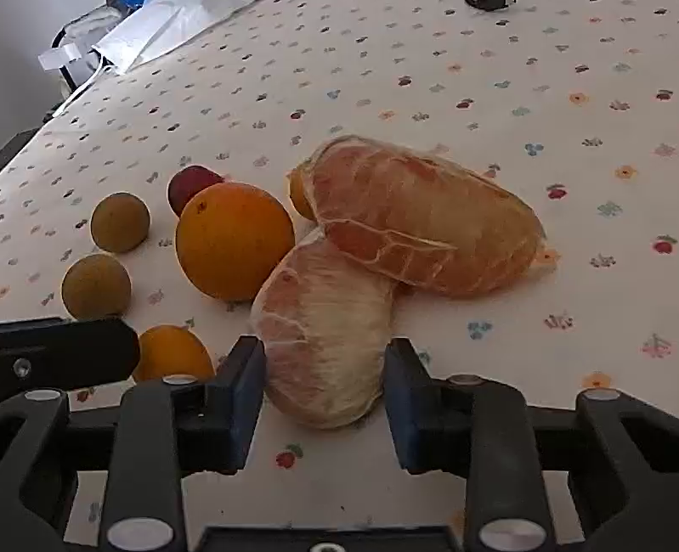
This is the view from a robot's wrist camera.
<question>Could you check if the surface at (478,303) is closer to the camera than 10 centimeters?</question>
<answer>No.</answer>
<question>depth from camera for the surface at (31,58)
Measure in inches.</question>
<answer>87.1</answer>
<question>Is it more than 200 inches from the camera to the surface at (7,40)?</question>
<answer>No.</answer>
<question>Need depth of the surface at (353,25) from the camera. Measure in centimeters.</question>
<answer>38.7</answer>
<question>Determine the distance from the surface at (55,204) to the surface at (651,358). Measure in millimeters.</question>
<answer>312</answer>
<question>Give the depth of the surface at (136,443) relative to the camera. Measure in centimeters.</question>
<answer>7.8</answer>
